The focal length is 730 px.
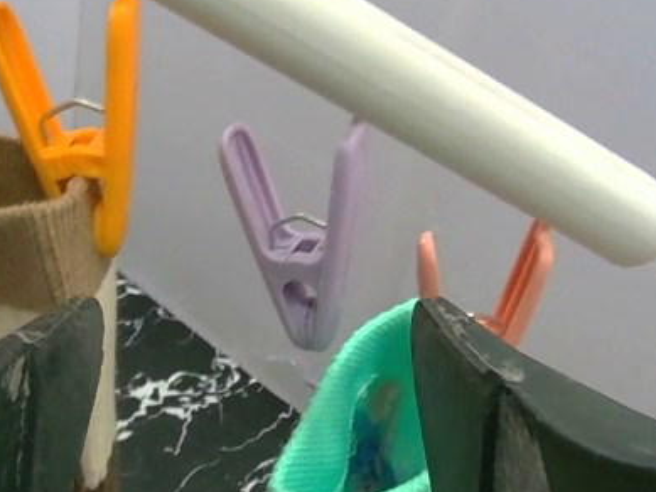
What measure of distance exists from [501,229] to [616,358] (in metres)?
0.11

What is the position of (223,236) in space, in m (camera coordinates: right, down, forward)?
(-0.099, -0.009, 0.685)

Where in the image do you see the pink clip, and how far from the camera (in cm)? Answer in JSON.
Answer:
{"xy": [516, 285], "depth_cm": 18.2}

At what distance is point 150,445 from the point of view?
0.61 metres

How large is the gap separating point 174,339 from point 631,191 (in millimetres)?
611

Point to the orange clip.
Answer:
[73,133]

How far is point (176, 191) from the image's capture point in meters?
0.70

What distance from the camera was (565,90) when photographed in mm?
465

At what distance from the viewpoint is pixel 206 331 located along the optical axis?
73.4 cm

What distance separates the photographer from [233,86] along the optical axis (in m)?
0.62

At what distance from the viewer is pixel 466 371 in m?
0.11

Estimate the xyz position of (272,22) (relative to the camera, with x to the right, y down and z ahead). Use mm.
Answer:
(-11, -42, 135)

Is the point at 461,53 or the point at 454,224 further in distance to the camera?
the point at 454,224

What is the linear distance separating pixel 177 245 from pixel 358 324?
0.702ft

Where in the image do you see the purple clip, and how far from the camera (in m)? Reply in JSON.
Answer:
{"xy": [304, 248], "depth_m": 0.175}

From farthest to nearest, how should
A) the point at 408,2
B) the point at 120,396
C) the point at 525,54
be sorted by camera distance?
the point at 120,396
the point at 408,2
the point at 525,54

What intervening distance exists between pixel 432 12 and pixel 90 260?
40.0cm

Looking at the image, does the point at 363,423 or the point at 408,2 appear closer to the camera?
the point at 363,423

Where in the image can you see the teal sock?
(354, 487)

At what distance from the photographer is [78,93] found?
74.9 cm

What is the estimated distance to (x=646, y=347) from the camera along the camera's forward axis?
48.3 cm
